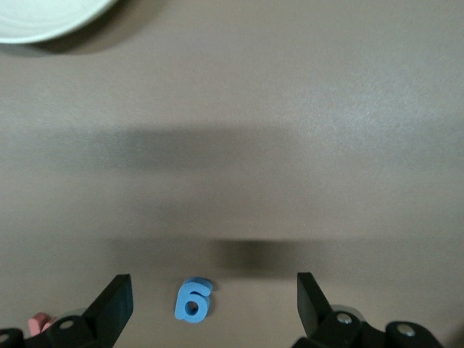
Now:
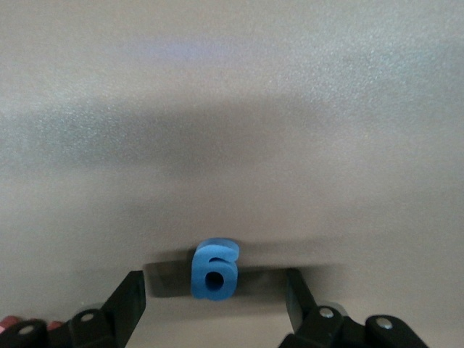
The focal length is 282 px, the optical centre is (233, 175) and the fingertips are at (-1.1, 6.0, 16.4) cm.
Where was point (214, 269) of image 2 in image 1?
[193, 299]
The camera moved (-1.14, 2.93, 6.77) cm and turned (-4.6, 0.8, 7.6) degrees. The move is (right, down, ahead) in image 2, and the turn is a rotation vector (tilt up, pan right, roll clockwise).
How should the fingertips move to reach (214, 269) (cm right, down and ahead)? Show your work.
Same point in image 1: (193, 299)
Lens distortion: small
Corrected for the turn = (193, 299) rotated by (4.6, -0.8, -7.6) degrees = (205, 277)
Disparity in x = 205 - 214 = -9 px, too small to triangulate
Depth by eye ≈ 14.0 cm
Right of the camera = (x - centre x) · depth / focal length = (214 - 233) · 14.0 / 282 = -0.9 cm
Down from the camera = (y - centre y) · depth / focal length = (269 - 175) · 14.0 / 282 = 4.7 cm
Offset = (right, down, depth) - fingertips = (-0.9, 4.7, 14.0) - (-1.1, 6.0, 16.4) = (0.2, -1.3, -2.4) cm
Between the fingers? maybe
